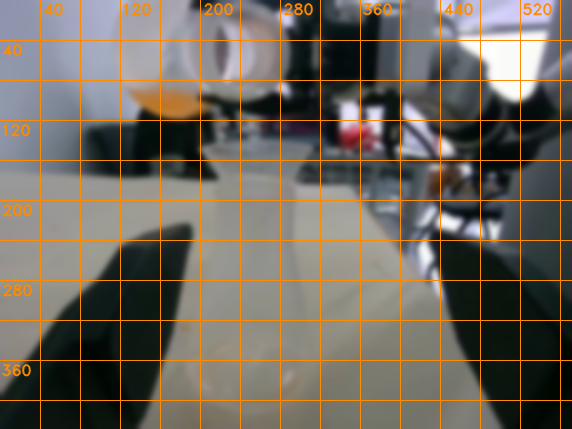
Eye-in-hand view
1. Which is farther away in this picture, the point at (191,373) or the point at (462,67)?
the point at (462,67)
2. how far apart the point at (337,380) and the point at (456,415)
0.066 m
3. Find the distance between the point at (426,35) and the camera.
0.199 m
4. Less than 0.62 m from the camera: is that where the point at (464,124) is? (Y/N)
Y
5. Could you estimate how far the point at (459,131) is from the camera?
0.335 m
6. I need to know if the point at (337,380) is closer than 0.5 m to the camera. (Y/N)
Y
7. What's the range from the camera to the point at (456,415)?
0.187 m
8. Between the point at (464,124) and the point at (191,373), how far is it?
0.308 m
